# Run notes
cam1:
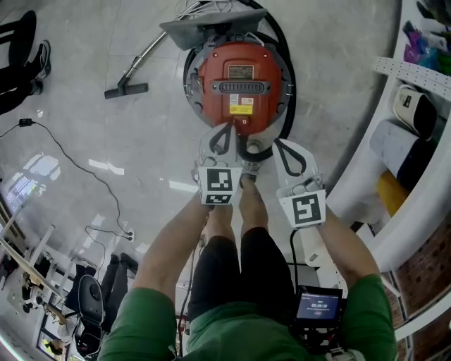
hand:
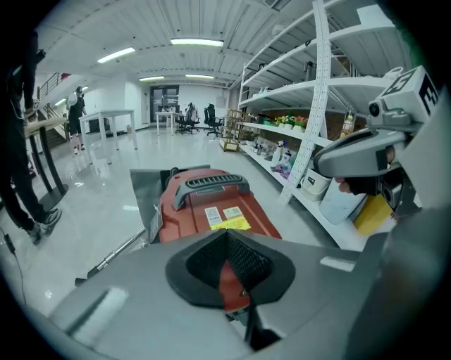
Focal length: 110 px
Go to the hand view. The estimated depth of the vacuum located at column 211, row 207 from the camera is 0.178 metres.
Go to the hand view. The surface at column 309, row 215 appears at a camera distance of 0.764 metres.
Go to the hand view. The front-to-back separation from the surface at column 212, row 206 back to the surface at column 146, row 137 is 2.578 metres.
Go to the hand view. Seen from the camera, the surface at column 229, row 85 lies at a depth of 4.348 metres.
